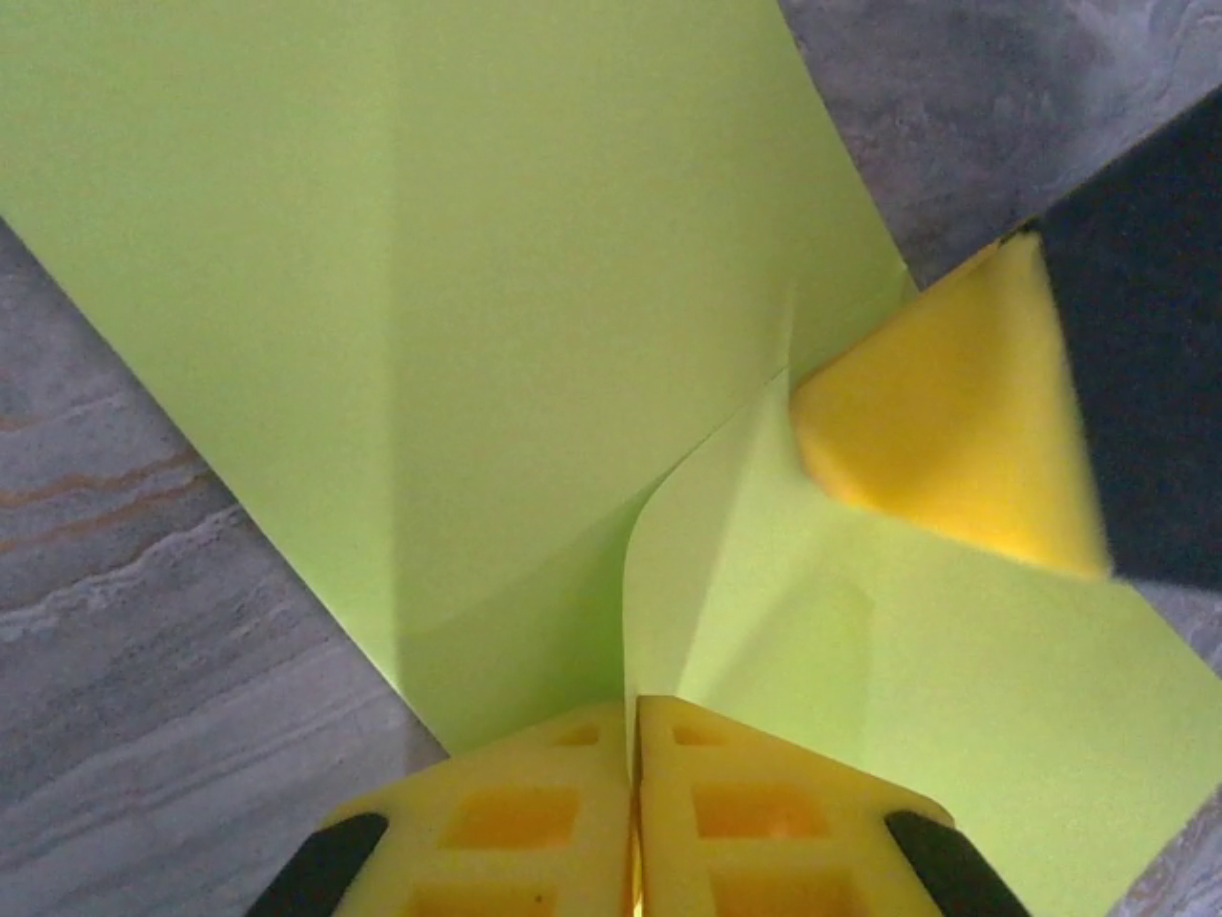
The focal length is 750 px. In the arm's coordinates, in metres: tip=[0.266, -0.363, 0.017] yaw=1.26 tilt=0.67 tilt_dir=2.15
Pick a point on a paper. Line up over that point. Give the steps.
Paper: pixel (1024, 696)
Spot straight below the gripper: (626, 738)
Gap right in the picture ≈ 0.076 m
Gap up in the picture ≈ -0.003 m
Picture right, in the arm's axes = (cos(yaw), sin(yaw)) = (cos(1.26), sin(1.26)) = (0.306, 0.952)
Picture up, in the arm's axes = (-sin(yaw), cos(yaw)) = (-0.952, 0.306)
Move = gap right · picture right + gap up · picture up = 0.076 · (0.306, 0.952) + (-0.003) · (-0.952, 0.306) = (0.026, 0.071) m
New position = tip + move = (0.266, -0.363) + (0.026, 0.071) = (0.292, -0.292) m
Length of the move = √(0.026² + 0.071²) = 0.076 m
Lined up to begin with (within 0.02 m)? 0.076 ≥ 0.02, so no
